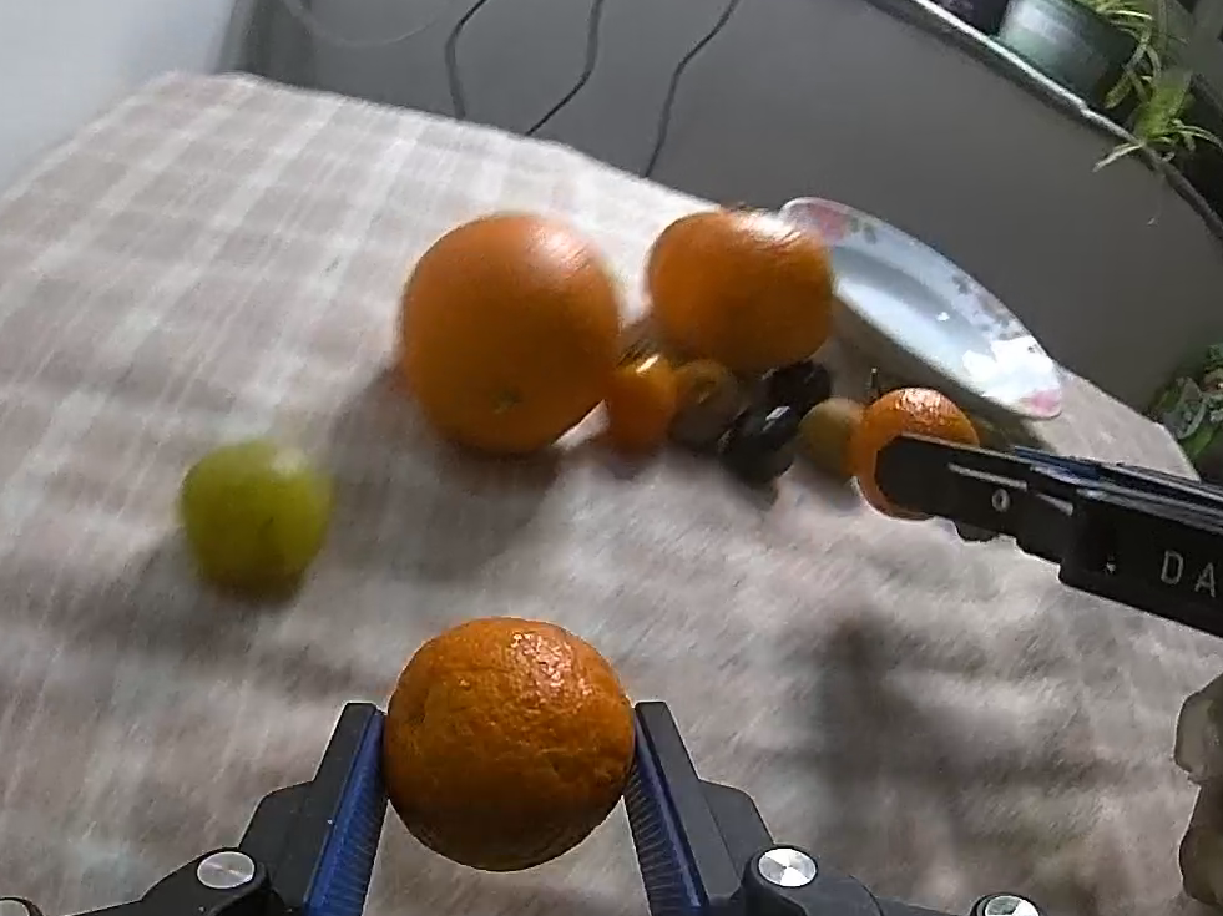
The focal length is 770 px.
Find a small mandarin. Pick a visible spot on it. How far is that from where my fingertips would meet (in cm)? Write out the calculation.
Where the fingertips would meet: at (507, 727), depth ≈ 13.1 cm
Small mandarin: at (510, 738), depth ≈ 10.0 cm
Forward = object depth − fingertip depth = 10.0 − 13.1 = -3.1 cm
Right of the fingertips ≈ 0.0 cm
Down from the fingertips ≈ -0.7 cm
Total distance = √(forward² + right² + down²) = √((-3.1)² + 0.0² + (-0.7)²) = 3.2 cm
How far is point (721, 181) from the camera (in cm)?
67.1
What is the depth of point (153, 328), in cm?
21.6
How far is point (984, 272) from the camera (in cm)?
70.7
